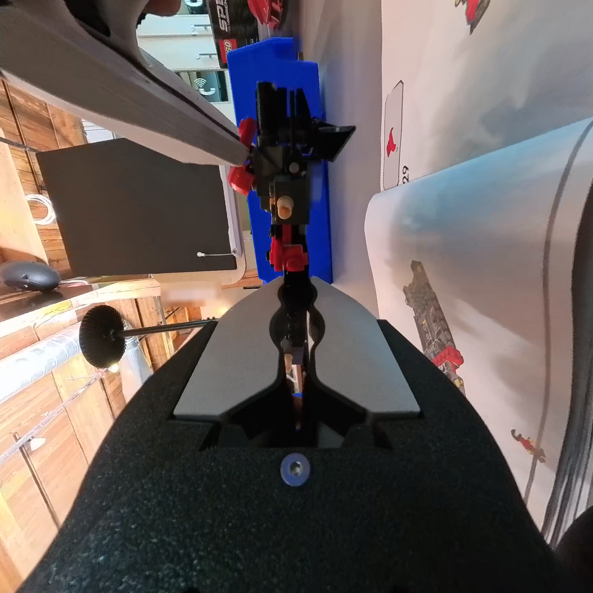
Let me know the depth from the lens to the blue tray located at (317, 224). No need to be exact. Somewhere near 13 in.
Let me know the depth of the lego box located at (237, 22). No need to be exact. Somewhere near 16 in.
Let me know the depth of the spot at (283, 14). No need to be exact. Somewhere near 16 in.
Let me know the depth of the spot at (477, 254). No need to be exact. Somewhere near 4 in.
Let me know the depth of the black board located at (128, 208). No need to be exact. Somewhere near 22 in.
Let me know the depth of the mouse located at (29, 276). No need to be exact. Somewhere near 87 in.
